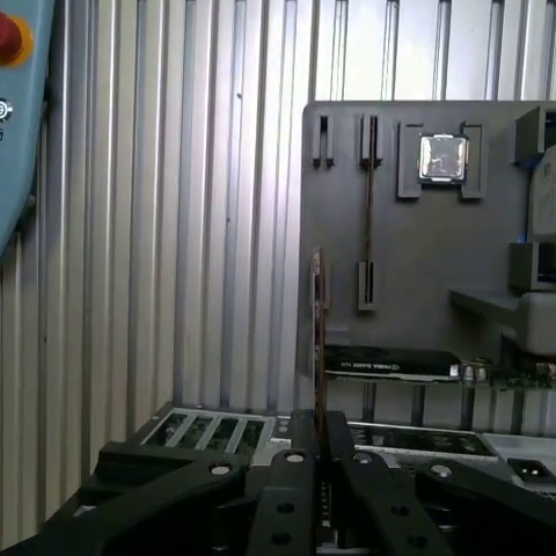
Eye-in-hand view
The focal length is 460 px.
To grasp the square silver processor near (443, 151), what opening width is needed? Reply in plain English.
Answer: The physical width of the square silver processor near (443, 151) comes out to 1.4 inches.
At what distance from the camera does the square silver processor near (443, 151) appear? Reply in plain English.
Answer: From where the picture was taken, the square silver processor near (443, 151) is about 13.1 inches away.
